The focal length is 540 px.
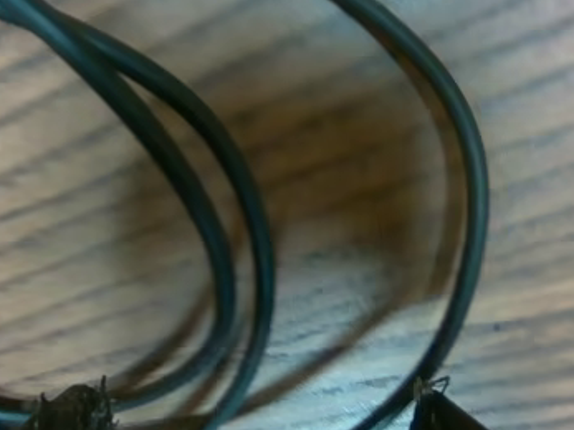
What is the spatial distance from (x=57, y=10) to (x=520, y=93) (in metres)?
0.090

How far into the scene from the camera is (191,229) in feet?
0.375

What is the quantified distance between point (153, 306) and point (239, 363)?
0.91 inches

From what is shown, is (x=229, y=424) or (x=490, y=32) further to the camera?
(x=229, y=424)

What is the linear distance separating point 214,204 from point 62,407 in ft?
0.164

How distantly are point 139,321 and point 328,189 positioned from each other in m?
0.052

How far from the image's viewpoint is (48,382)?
0.411 ft

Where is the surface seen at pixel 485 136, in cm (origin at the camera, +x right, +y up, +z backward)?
(3.9, 1.5, -10.7)

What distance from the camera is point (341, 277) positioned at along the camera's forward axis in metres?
0.115

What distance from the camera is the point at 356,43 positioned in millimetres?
104

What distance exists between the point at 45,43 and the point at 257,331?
74 millimetres

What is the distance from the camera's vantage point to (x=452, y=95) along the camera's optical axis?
103mm

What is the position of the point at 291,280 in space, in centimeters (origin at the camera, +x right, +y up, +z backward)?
(0.1, -1.4, -11.6)

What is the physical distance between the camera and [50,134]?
0.111 metres

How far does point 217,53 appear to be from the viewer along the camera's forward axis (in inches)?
4.16

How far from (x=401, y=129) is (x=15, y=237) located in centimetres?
8.6

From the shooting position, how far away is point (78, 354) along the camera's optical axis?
12.3 cm

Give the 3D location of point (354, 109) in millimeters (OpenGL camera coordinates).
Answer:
(13, 21, -107)

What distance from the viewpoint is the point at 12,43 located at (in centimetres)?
10.7

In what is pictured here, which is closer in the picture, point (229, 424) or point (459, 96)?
point (459, 96)
